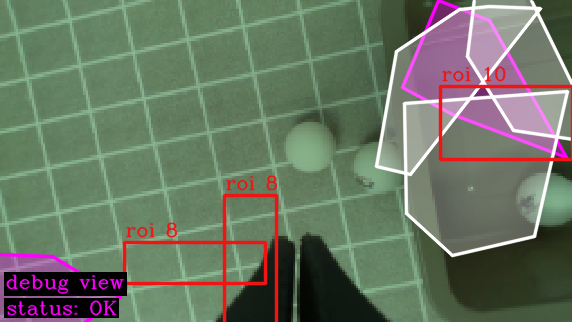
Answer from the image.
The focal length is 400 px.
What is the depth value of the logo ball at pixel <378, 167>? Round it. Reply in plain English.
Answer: I'd say 29 cm.
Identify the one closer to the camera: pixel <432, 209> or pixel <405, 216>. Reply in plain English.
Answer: The nearer one is pixel <432, 209>.
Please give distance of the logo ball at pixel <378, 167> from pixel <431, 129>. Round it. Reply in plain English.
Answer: Approximately 6 cm.
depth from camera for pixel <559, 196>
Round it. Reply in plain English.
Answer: Somewhere near 29 cm.
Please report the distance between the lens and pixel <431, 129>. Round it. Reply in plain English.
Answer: The camera is 32 cm from pixel <431, 129>.
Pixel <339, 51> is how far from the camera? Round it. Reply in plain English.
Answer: About 33 cm.
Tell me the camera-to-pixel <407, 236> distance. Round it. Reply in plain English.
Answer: Maybe 33 cm.
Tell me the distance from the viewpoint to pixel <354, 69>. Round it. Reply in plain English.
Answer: Depth: 33 cm.
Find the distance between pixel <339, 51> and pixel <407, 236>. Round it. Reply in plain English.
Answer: Best guess: 16 cm.
